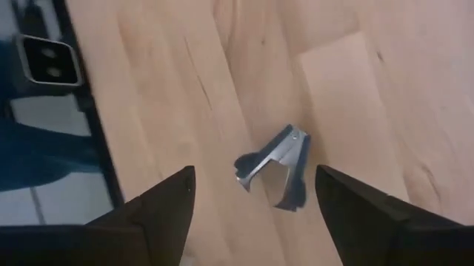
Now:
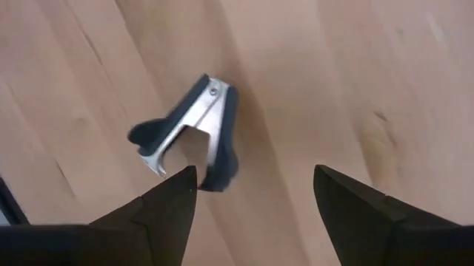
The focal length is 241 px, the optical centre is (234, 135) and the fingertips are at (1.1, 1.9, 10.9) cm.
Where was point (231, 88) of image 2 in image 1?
[307, 136]
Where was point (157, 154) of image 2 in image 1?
[249, 177]
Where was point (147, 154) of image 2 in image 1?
[242, 176]
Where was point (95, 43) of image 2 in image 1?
[208, 92]
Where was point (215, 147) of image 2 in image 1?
[292, 177]
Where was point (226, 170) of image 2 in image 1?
[299, 195]
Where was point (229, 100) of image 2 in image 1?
[305, 144]
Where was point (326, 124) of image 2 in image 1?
[379, 169]
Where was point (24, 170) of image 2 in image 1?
[136, 178]
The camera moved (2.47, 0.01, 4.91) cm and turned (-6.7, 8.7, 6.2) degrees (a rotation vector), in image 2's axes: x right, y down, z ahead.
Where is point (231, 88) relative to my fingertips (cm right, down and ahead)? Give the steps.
In image 1: (307, 136)
Lens distortion: small
Corrected for the turn = (307, 136) rotated by (6.7, -8.7, -6.2) degrees = (267, 102)
Disparity in x = 267 - 231 = 36 px
Pixels from centre = 267 - 234 = 33 px
Depth = (focal length * move right - pixels from centre * move ahead) / disparity = (241 * 2.47 - 33 * 4.91) / 36 = (595.27 - 162.03) / 36 = 433.24 / 36 = 12.0 cm
Right of the camera = (x - centre x) * depth / focal length = (231 - 234) * 12.0 / 241 = -0.1 cm
Down from the camera = (y - centre y) * depth / focal length = (88 - 135) * 12.0 / 241 = -2.3 cm
Offset = (right, down, depth) - fingertips = (-0.1, -2.3, 12.0) - (1.1, 1.9, 10.9) = (-1.2, -4.2, 1.1) cm
If I closed now, would that point be between the fingertips? no
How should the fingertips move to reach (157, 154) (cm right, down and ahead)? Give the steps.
In image 1: (249, 177)
Lens distortion: small
Corrected for the turn = (249, 177) rotated by (6.7, -8.7, -6.2) degrees = (215, 149)
Disparity in x = 215 - 157 = 58 px
Pixels from centre = 215 - 234 = -19 px
Depth = (focal length * move right - pixels from centre * move ahead) / disparity = (241 * 2.47 - (-19) * 4.91) / 58 = (595.27 - (-93.29)) / 58 = 688.56 / 58 = 11.9 cm
Right of the camera = (x - centre x) * depth / focal length = (157 - 234) * 11.9 / 241 = -3.8 cm
Down from the camera = (y - centre y) * depth / focal length = (154 - 135) * 11.9 / 241 = 0.9 cm
Offset = (right, down, depth) - fingertips = (-3.8, 0.9, 11.9) - (1.1, 1.9, 10.9) = (-4.9, -1.0, 1.0) cm
If I closed now, would that point be between the fingertips? maybe
